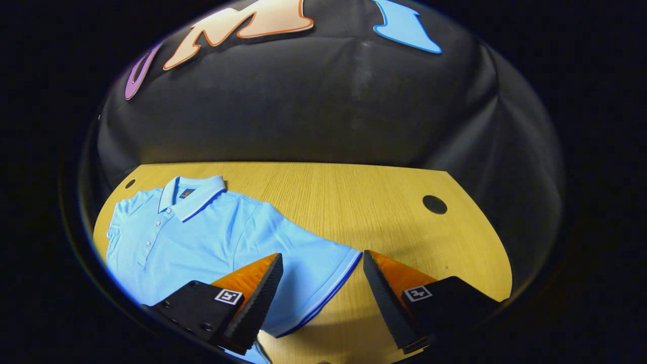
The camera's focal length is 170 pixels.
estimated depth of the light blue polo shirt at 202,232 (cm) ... 16.9
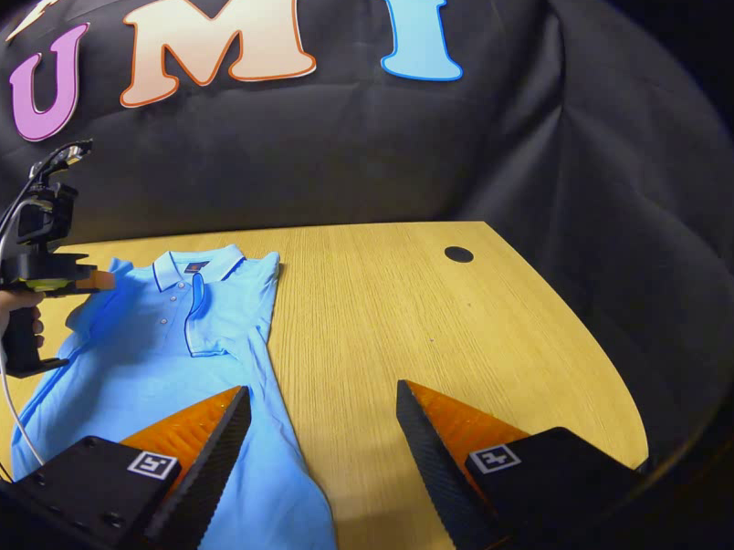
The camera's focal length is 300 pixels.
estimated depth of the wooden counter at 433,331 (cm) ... 36.3
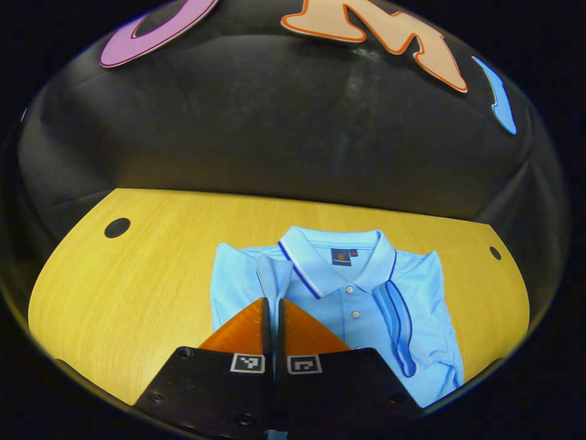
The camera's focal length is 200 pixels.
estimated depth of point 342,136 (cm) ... 24.8
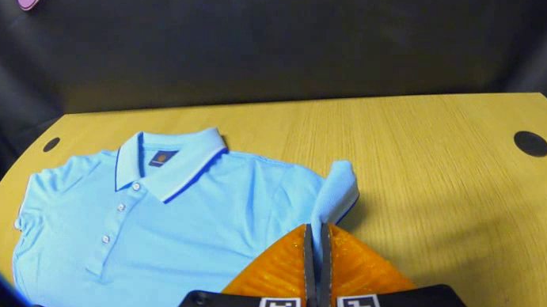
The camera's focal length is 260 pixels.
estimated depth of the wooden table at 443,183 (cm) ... 20.2
